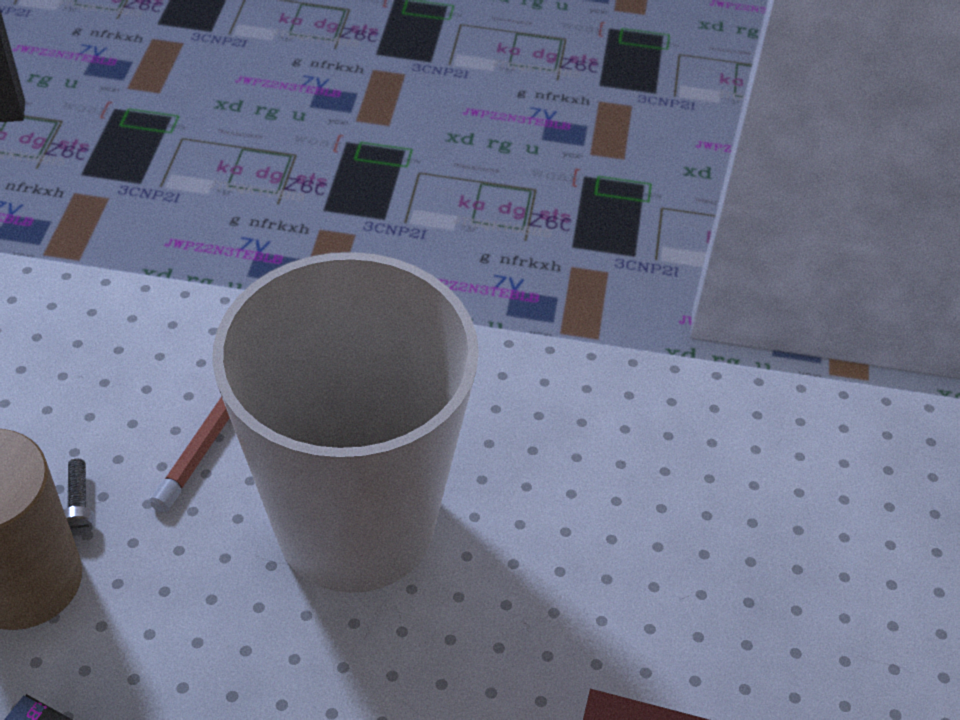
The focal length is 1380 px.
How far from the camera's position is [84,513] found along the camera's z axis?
0.453 m

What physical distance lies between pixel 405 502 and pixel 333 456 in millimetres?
42

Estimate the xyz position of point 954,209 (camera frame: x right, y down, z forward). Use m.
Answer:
(0.521, -0.165, 1.519)

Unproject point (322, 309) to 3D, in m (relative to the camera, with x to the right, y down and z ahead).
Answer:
(-0.049, -0.016, 0.429)

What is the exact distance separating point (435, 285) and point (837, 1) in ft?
3.443

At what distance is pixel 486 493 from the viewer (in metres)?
0.477

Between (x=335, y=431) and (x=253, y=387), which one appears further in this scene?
(x=335, y=431)

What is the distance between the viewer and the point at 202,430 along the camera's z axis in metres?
0.480

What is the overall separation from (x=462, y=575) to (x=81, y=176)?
156.6cm

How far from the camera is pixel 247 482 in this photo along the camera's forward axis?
476 mm

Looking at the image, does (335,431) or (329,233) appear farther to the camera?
(329,233)

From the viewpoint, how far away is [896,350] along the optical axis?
1.706m

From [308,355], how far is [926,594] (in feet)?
0.717

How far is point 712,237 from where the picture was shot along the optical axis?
5.394 feet

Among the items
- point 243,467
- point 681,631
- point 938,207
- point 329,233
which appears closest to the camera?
point 681,631

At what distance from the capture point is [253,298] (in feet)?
1.339

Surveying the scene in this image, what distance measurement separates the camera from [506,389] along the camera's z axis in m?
0.506
